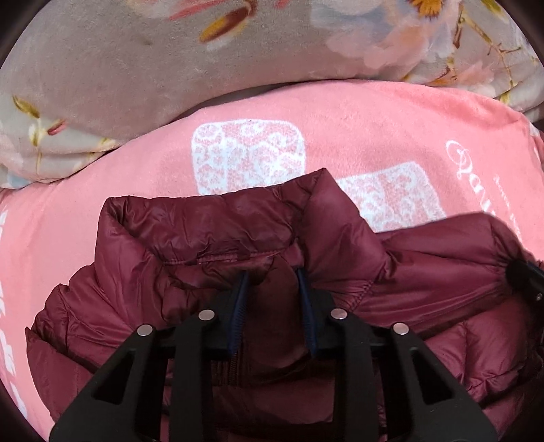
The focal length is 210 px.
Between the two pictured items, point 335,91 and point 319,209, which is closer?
point 319,209

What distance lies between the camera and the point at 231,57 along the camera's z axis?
14.7 cm

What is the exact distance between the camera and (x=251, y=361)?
90 millimetres

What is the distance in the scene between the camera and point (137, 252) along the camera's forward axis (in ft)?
0.368

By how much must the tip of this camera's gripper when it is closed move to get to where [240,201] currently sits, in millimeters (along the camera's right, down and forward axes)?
(-20, -48, 5)

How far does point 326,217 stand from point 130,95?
0.769ft

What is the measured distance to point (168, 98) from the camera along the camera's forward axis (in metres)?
0.182

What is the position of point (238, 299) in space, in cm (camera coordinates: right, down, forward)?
(-1.5, 3.5, 8.9)

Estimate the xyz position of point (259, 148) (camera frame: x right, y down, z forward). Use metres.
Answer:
(-0.011, -0.062, 0.172)

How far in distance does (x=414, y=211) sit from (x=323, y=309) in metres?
0.118

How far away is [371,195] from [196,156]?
152 mm

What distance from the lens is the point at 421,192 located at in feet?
0.470

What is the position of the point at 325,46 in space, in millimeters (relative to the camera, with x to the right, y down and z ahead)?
(52, -168, 144)

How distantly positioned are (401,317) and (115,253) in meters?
0.174

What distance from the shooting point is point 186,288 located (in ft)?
0.363

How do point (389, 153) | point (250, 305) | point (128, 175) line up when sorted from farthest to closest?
1. point (128, 175)
2. point (389, 153)
3. point (250, 305)

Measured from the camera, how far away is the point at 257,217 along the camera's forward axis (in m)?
0.127

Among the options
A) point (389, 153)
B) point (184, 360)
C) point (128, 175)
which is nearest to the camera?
point (184, 360)

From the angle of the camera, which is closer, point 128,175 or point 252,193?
point 252,193

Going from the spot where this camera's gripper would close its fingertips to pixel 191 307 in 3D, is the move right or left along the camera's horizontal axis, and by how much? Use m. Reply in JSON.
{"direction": "left", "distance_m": 0.045}

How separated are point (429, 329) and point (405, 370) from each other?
0.185ft

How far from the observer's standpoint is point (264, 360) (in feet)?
0.293

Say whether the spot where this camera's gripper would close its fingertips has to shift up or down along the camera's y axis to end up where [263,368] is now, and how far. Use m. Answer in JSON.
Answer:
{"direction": "down", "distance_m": 0.040}

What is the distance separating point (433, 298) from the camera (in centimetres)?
8.4

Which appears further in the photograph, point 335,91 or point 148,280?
point 335,91

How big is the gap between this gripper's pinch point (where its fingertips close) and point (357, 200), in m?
0.085

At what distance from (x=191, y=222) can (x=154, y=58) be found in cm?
16.0
